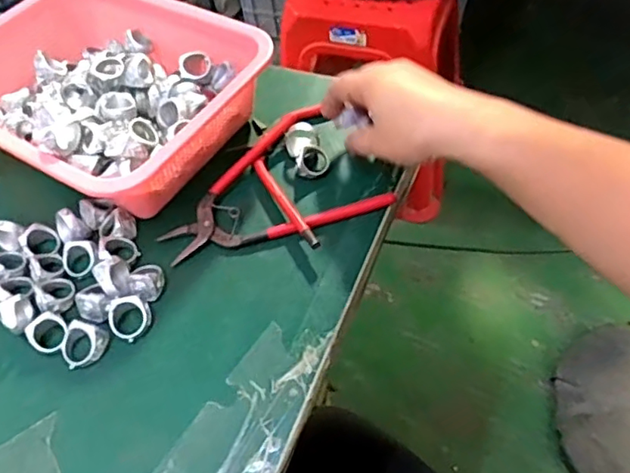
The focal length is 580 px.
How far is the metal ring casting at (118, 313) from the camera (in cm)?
38.8
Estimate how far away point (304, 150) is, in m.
0.447
